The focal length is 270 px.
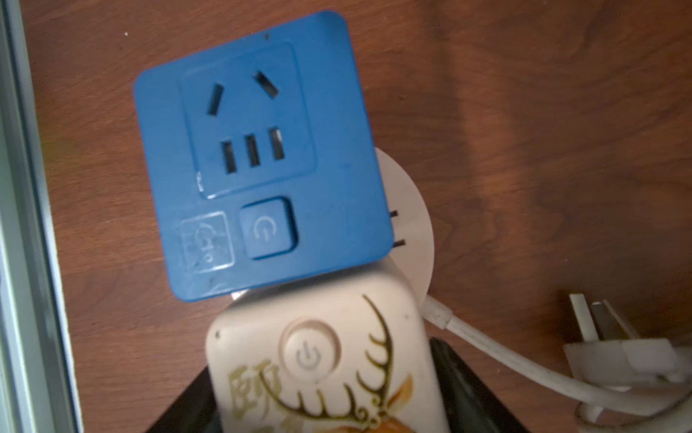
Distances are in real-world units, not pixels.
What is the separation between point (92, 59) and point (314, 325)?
0.206 metres

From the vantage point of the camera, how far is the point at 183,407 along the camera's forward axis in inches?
2.73

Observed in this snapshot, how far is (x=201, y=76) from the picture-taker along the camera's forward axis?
0.208ft

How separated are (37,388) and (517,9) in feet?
1.151

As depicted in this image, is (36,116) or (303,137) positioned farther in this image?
(36,116)

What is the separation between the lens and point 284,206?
6.2 cm

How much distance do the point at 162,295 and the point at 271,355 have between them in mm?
139

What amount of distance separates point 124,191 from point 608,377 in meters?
0.262

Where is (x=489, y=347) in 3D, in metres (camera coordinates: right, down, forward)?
(0.074, 0.063, 0.141)

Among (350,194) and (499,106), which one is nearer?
(350,194)

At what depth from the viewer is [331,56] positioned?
61mm

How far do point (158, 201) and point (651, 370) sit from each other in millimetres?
179

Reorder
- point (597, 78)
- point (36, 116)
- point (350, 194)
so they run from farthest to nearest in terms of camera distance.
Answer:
point (36, 116) → point (597, 78) → point (350, 194)

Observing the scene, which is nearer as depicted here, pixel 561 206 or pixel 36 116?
pixel 561 206

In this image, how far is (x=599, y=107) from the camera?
0.434 ft

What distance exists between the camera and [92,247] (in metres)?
0.164

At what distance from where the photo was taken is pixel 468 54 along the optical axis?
5.34 inches

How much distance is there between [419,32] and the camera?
5.38 inches

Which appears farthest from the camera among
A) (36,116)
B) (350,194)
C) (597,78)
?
(36,116)

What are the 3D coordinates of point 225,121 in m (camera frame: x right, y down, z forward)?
(-0.029, -0.022, 0.063)

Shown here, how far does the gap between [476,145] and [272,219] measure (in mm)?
119

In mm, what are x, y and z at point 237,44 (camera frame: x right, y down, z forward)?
(-26, -39, 62)

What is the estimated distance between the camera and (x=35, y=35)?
6.18 inches
